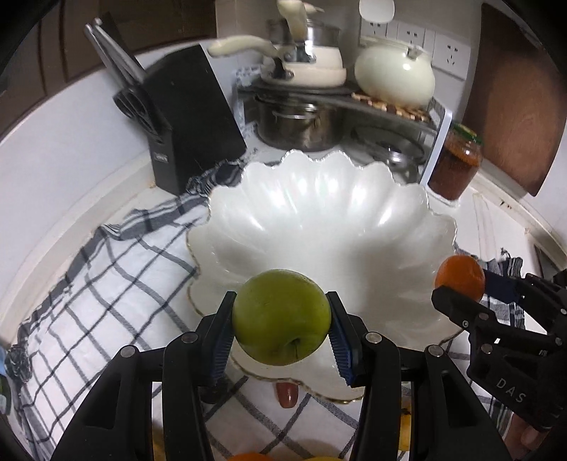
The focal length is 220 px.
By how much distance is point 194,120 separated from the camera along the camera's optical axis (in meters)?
0.269

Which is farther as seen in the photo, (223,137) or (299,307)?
(223,137)

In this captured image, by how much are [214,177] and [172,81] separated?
158 millimetres

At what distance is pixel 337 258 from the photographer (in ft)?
0.835

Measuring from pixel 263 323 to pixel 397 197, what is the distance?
0.847ft

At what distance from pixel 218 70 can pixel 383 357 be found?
0.465 meters

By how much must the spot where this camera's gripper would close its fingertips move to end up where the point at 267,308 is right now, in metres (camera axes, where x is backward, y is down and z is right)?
(0.042, -0.006, -0.005)

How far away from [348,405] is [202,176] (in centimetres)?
36.5

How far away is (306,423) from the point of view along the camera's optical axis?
0.142 metres

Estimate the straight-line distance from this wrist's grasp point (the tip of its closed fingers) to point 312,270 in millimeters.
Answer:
118

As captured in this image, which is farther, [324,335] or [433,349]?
[324,335]

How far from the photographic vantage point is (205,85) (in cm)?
24.7

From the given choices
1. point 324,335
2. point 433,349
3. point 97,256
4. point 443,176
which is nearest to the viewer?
point 433,349

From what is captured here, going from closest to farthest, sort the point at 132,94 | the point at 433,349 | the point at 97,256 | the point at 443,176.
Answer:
the point at 433,349, the point at 132,94, the point at 97,256, the point at 443,176

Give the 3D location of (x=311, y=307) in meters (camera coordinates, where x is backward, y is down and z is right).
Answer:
(-0.090, 0.029, 0.013)

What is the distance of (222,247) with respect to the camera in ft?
0.721

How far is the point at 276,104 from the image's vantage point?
13.98 inches

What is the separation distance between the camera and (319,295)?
96 mm

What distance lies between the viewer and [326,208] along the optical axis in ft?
0.956

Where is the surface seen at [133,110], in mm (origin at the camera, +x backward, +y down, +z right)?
(-209, -180, -203)

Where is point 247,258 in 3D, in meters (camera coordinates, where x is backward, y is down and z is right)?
(-0.238, 0.019, -0.037)

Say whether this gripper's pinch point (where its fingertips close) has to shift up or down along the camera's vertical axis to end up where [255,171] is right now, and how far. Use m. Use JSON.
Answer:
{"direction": "up", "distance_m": 0.121}

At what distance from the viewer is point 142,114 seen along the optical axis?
21.6cm

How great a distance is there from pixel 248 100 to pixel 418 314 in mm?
477

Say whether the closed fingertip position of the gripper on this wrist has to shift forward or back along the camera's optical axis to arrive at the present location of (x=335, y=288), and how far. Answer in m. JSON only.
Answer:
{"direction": "forward", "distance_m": 0.097}

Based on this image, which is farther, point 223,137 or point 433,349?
point 223,137

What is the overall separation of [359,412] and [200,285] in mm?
184
